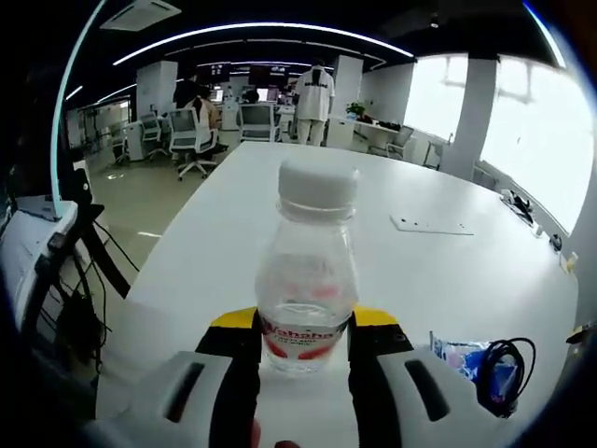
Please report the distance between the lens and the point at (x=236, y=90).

247 cm

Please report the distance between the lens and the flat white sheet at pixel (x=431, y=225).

41 cm

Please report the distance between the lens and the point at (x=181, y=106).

178 cm

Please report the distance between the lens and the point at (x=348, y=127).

284 cm

